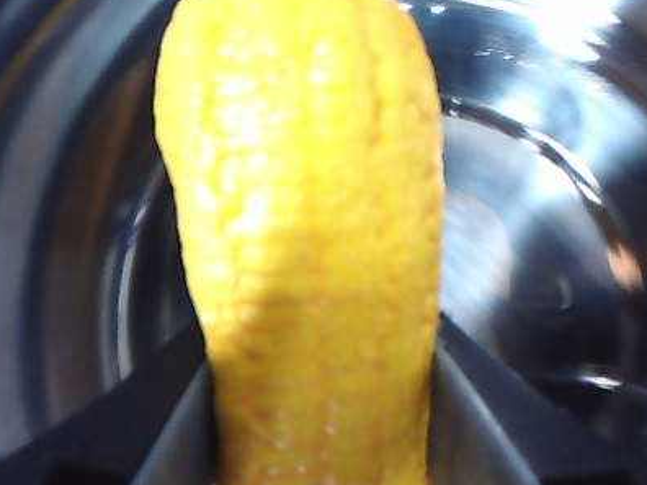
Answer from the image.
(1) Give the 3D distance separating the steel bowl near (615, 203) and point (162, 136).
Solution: I get 155 millimetres.
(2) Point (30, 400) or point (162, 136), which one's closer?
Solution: Going with point (162, 136).
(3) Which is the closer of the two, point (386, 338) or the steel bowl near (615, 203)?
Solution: That would be point (386, 338).
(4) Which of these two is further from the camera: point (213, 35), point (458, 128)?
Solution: Point (458, 128) is more distant.
